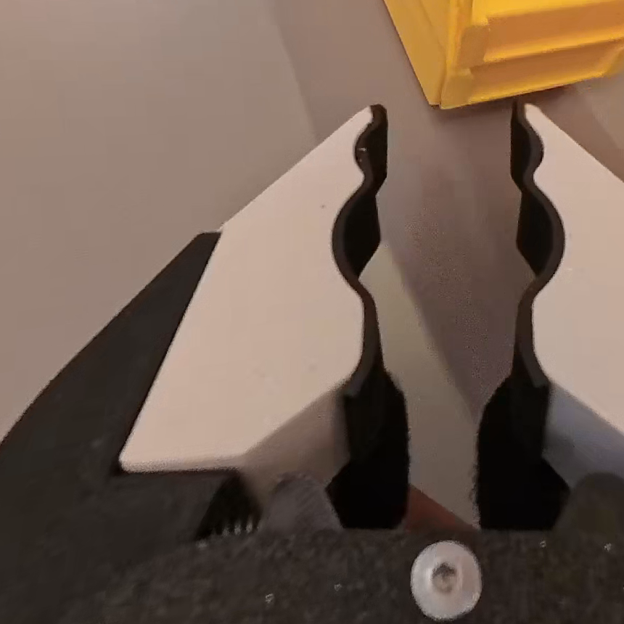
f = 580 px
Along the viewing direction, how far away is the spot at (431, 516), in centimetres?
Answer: ~21.1 cm
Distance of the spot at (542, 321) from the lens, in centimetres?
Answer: ~7.6 cm
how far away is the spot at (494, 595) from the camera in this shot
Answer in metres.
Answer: ~0.054 m
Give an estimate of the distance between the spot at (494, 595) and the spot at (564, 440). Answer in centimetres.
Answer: ~2.4 cm
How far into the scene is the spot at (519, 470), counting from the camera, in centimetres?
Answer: ~21.4 cm
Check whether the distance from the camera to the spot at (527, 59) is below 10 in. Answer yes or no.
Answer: yes
